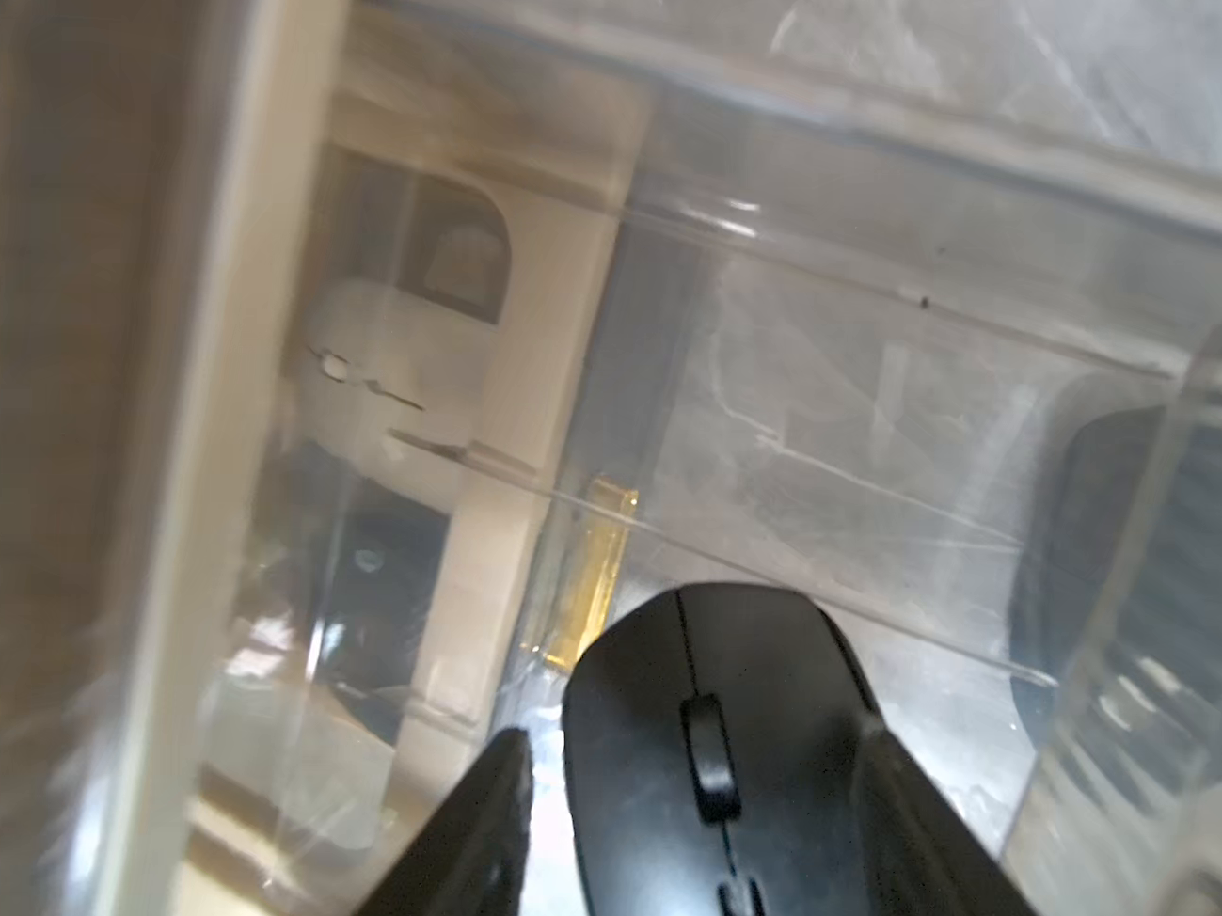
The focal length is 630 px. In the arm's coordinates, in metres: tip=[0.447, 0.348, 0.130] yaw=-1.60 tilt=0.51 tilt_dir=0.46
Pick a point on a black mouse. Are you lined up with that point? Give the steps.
Black mouse: at (809, 843)
Going straight down, the gripper lands at: (782, 563)
Offset right in the picture ≈ 0.017 m
Offset up in the picture ≈ -0.014 m
Picture right, in the arm's axes = (cos(yaw), sin(yaw)) = (cos(-1.60), sin(-1.60)) = (-0.029, -1.000)
Picture up, in the arm's axes = (-sin(yaw), cos(yaw)) = (1.000, -0.029)
Move = offset right · picture right + offset up · picture up = 0.017 · (-0.029, -1.000) + (-0.014) · (1.000, -0.029) = (-0.014, -0.017) m
Goal = tip + move = (0.447, 0.348) + (-0.014, -0.017) = (0.433, 0.331) m
Distance to move = √((-0.014)² + (-0.017)²) = 0.022 m
Lined up (within 0.02 m)? 0.022 ≥ 0.02, so no
